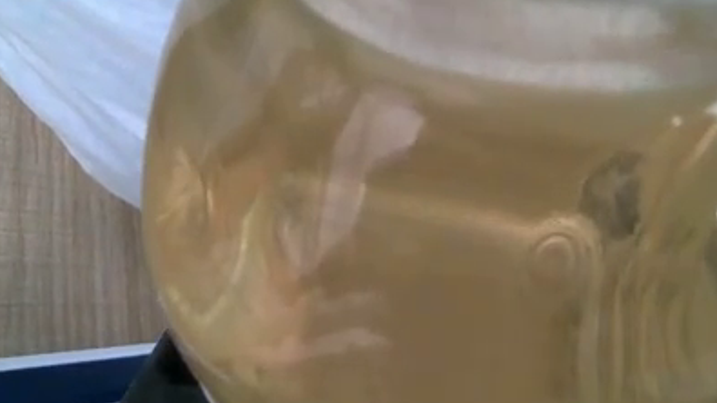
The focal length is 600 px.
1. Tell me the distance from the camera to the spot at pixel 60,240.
The spot at pixel 60,240 lies at roughly 216 millimeters from the camera.
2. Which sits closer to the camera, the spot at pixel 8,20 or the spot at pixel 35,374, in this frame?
Between the spot at pixel 35,374 and the spot at pixel 8,20, the nearer to the camera turns out to be the spot at pixel 35,374.
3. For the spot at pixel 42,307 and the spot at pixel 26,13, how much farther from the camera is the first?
Measured from the camera, the spot at pixel 42,307 sits behind the spot at pixel 26,13 by 50 millimeters.
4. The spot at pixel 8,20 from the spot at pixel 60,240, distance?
The spot at pixel 8,20 and the spot at pixel 60,240 are 85 millimeters apart.
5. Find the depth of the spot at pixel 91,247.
Along the camera's viewing axis, the spot at pixel 91,247 is 223 millimeters out.
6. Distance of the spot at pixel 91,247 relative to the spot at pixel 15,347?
Straight-line distance, the spot at pixel 15,347 to the spot at pixel 91,247: 44 millimeters.
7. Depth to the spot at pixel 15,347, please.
The spot at pixel 15,347 appears at a camera distance of 192 millimeters.
